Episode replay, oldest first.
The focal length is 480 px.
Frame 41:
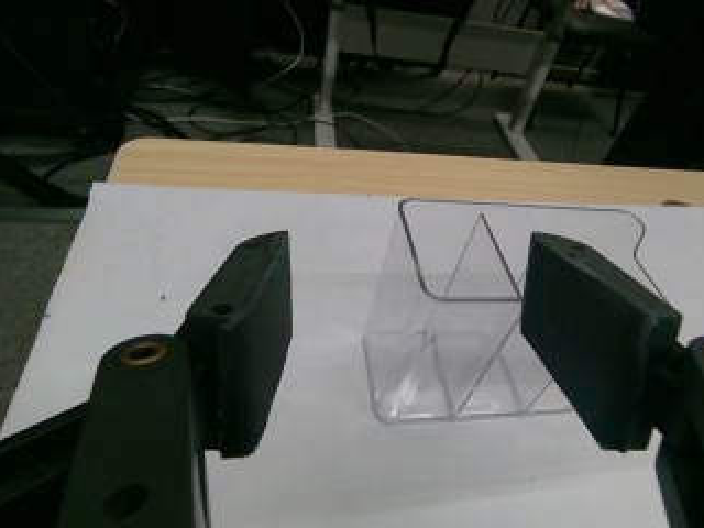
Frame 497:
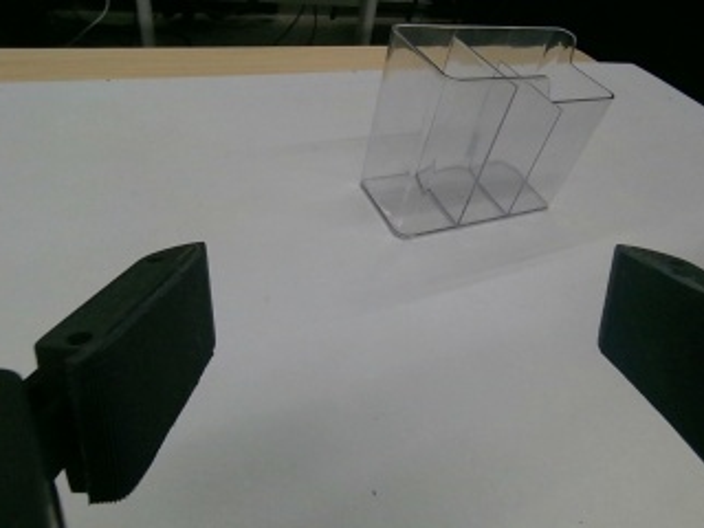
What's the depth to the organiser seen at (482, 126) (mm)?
243 mm.

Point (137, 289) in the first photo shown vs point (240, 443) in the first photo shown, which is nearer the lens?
Point (240, 443) in the first photo shown.

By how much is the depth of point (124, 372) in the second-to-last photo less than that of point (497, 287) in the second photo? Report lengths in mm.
203 mm.

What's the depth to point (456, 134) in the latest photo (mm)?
241 mm.

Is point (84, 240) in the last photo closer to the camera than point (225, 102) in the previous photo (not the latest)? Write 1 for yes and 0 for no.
1

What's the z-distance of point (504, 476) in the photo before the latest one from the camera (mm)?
238 mm.

